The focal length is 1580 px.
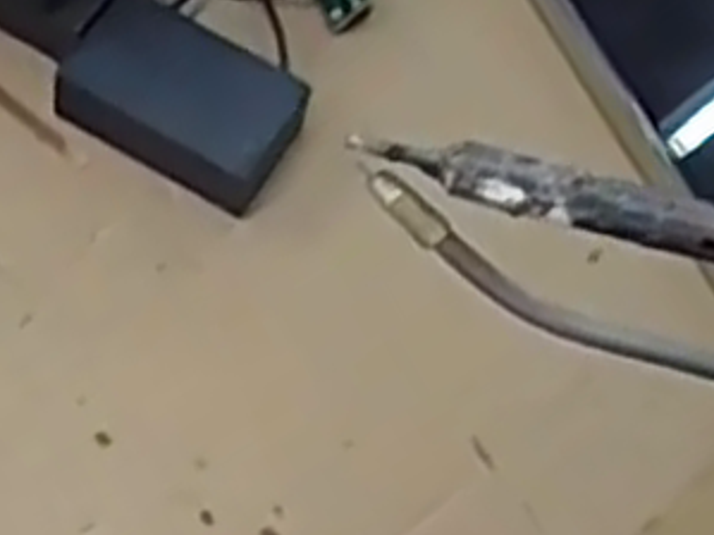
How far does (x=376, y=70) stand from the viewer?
367 mm

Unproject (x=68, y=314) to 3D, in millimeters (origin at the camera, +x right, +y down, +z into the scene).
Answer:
(-60, 10, 326)

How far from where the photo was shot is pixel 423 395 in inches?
13.08

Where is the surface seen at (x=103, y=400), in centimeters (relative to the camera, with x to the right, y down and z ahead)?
(-5.2, 2.7, 31.9)

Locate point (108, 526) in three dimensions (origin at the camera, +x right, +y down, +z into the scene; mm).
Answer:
(-49, 52, 310)

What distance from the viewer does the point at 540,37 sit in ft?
1.23

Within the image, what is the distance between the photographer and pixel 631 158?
1.183 ft

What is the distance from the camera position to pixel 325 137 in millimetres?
353

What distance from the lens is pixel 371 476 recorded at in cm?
32.4

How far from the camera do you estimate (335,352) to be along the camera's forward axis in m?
0.34

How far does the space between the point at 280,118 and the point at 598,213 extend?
5.19 inches

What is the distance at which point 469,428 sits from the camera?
331 mm

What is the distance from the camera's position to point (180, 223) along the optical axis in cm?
34.1
